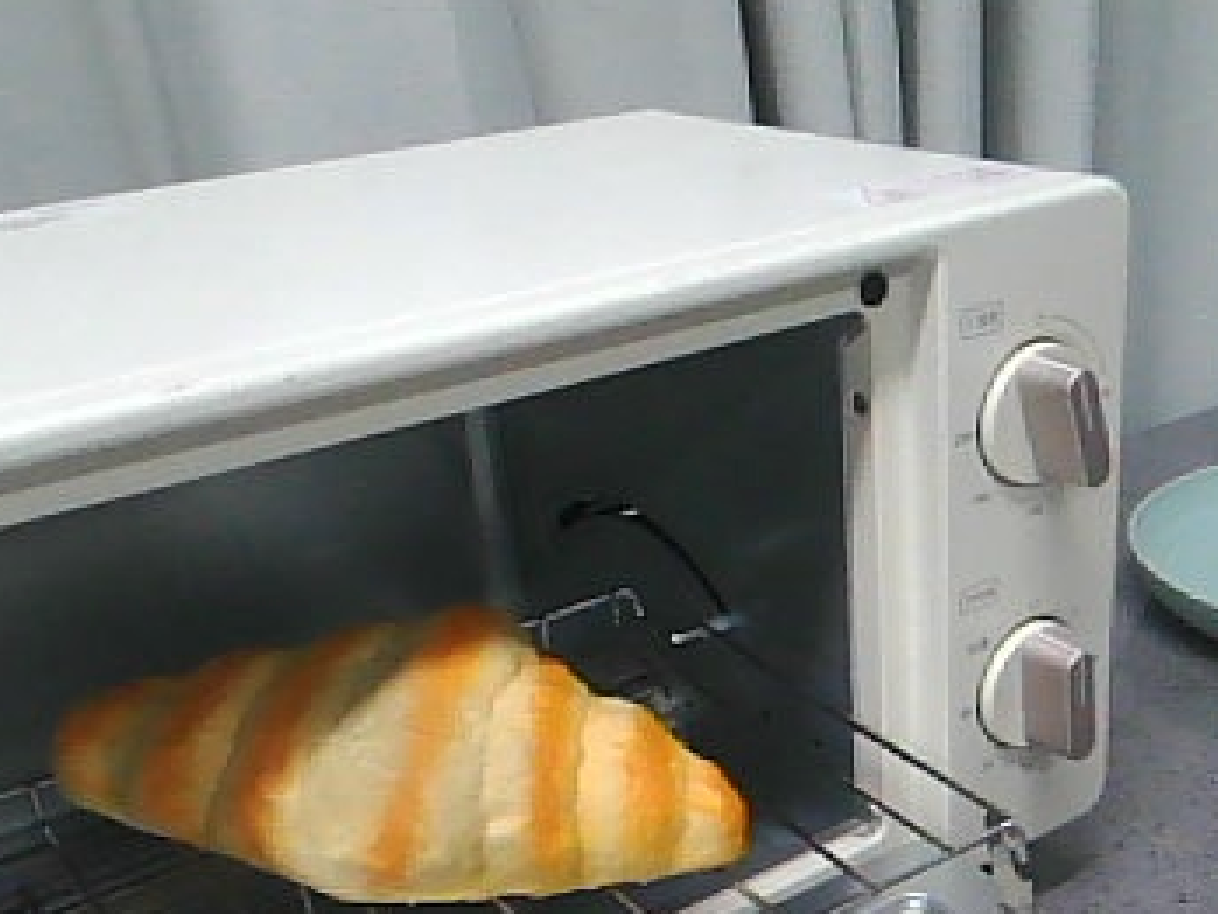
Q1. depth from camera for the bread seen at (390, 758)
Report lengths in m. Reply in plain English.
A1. The estimated depth of the bread seen at (390, 758) from the camera is 0.368 m.

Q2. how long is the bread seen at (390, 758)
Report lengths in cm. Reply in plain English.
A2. The length of the bread seen at (390, 758) is about 14.8 cm.

